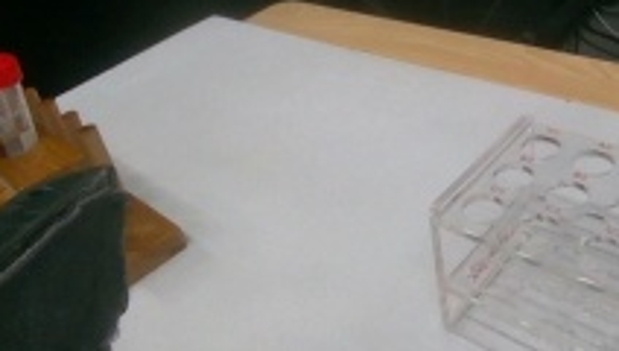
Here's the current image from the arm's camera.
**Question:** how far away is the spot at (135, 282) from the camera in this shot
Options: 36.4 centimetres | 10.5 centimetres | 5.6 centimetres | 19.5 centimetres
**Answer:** 36.4 centimetres

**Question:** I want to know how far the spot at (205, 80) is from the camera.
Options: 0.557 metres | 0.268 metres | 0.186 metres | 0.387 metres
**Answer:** 0.557 metres

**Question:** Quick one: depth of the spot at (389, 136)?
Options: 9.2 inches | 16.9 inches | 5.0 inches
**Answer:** 16.9 inches

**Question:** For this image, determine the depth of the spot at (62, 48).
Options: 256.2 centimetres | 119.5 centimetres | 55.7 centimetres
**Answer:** 119.5 centimetres

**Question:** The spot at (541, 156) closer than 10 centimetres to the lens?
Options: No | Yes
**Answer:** No

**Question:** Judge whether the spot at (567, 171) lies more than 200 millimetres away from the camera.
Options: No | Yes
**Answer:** Yes

